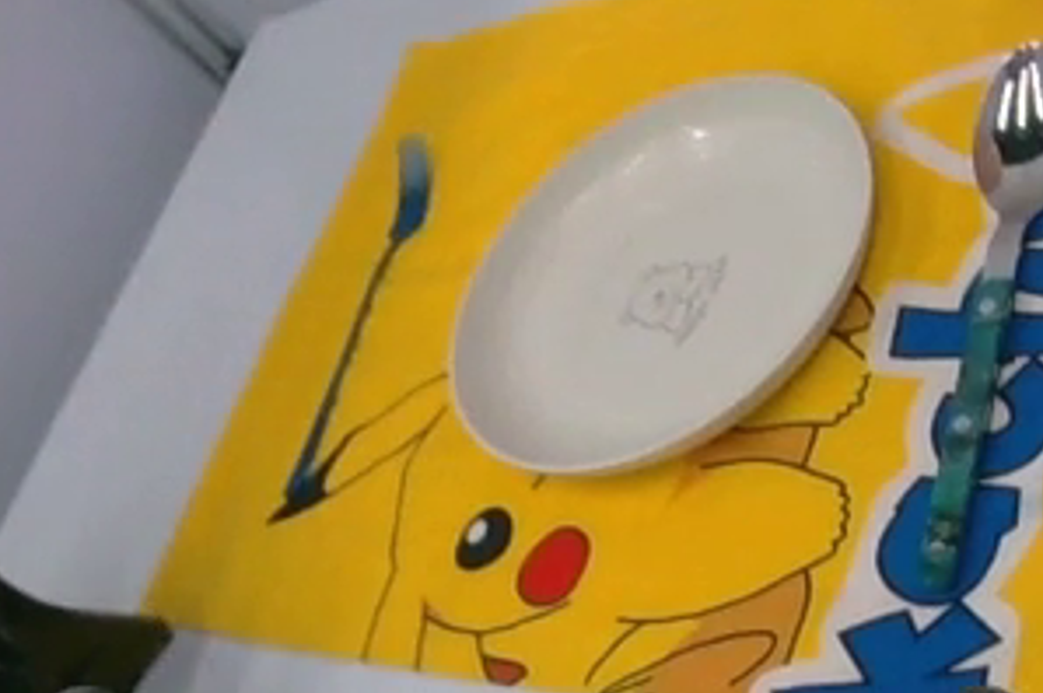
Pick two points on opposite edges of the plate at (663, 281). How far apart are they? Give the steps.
Real size ~ 19.7 cm
Edge pixels: (491, 453), (838, 106)
Apparent size = sqrt((838 - 491)**2 + (453 - 106)**2) = 491 px
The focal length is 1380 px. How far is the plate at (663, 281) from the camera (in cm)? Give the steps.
Depth = focal length * real size / apparent size = 1380 * 19.7 / 491 = 55.4 cm
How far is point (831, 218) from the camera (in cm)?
53.1
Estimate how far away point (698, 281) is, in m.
0.567
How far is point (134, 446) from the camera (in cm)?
78.7
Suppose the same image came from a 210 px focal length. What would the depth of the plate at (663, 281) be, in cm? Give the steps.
Depth = focal length * real size / apparent size = 210 * 19.7 / 491 = 8.4 cm
